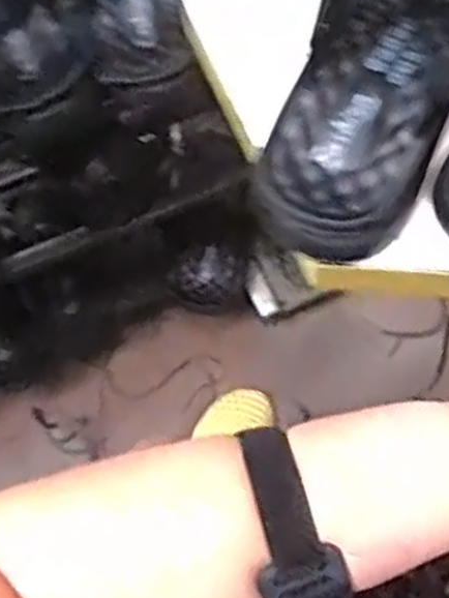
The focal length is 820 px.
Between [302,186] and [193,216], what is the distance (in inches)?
24.76

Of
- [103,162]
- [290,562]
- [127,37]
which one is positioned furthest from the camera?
[103,162]

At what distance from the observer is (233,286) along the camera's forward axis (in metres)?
1.066

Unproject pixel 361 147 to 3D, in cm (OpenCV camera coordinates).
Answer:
(7.3, -8.0, 43.2)

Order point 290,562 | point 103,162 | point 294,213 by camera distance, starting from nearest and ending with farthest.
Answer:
point 290,562
point 294,213
point 103,162

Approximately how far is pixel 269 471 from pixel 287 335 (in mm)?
831

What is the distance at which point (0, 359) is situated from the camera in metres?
1.072

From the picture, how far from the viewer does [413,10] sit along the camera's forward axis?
1.534ft

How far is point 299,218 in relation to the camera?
0.425 meters

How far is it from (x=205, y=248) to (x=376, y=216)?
65.6 cm

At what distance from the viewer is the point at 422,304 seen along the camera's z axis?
112.9 centimetres

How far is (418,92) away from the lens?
439mm

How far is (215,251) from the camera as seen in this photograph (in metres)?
1.054

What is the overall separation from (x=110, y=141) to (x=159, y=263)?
24.6 cm

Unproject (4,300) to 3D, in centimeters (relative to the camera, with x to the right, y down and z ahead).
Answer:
(-26.5, 0.2, 102.9)

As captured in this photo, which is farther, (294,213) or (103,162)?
(103,162)

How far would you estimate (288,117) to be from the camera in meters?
0.442

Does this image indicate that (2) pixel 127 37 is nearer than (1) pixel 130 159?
Yes

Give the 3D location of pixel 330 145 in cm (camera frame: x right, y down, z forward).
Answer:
(5.7, -8.1, 43.3)

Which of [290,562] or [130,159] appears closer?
[290,562]

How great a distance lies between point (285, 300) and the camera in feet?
3.602

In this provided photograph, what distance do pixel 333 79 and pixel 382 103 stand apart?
0.030 meters

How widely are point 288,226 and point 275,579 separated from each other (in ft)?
0.603
